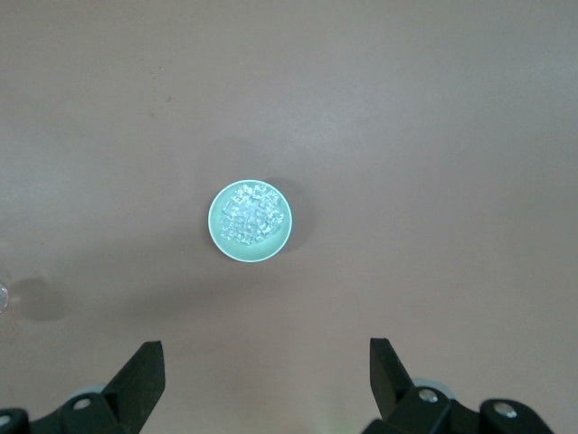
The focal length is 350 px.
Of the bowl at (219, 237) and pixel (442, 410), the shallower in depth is pixel (442, 410).
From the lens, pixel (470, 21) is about 23 in away.
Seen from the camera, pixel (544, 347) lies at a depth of 27 in.
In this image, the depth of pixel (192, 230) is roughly 24 in.
